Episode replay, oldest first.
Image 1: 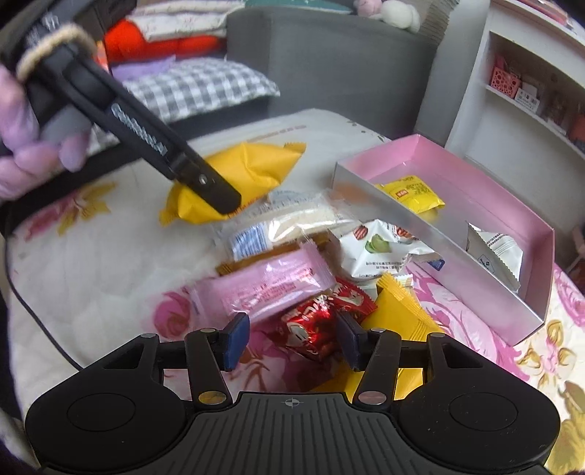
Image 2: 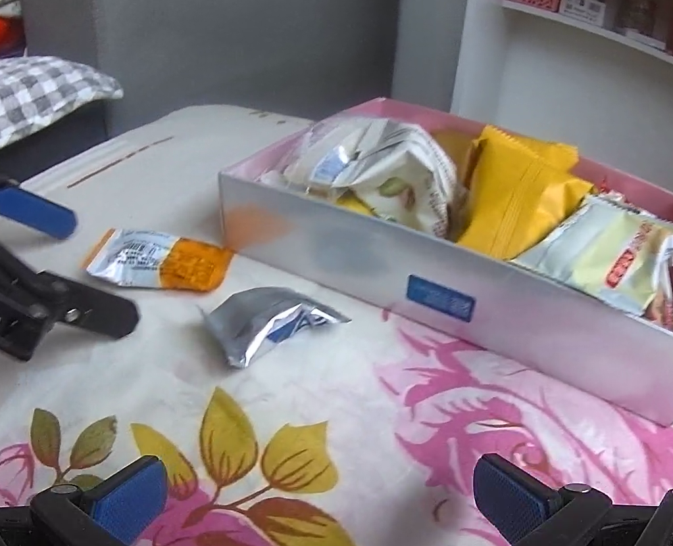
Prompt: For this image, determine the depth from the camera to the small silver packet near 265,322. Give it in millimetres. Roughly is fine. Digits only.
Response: 200

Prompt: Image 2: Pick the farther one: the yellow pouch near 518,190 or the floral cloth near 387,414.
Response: yellow pouch

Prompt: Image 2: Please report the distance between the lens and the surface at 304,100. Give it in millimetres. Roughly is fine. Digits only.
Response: 849

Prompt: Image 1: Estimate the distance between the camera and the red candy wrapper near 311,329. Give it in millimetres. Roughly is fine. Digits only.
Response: 160

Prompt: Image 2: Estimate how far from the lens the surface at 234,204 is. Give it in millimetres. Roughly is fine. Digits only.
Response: 253

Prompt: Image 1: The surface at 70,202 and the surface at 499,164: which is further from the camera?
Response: surface at 499,164

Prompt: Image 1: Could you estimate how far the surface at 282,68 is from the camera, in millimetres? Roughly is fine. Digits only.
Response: 474

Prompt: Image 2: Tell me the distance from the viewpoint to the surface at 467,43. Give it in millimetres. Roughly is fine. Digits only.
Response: 735

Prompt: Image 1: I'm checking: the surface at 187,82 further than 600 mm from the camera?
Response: No.

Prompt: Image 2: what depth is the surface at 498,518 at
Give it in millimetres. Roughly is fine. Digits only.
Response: 106

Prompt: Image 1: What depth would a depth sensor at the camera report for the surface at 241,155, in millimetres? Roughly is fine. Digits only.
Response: 187

